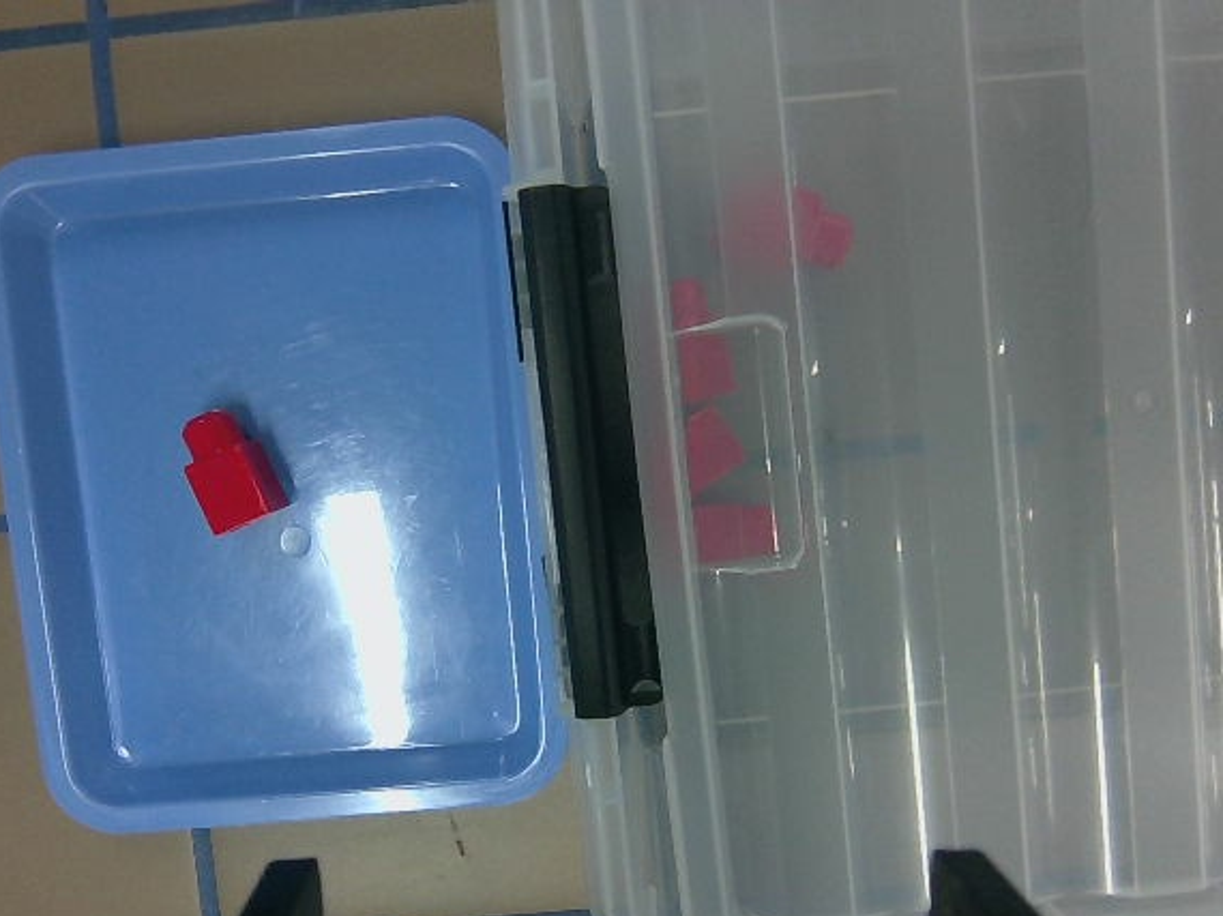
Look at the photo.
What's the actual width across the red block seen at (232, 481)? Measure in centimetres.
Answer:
Approximately 3.8 centimetres
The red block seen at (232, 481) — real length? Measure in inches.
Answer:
Approximately 2.3 inches
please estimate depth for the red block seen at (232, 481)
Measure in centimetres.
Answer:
Approximately 48.1 centimetres
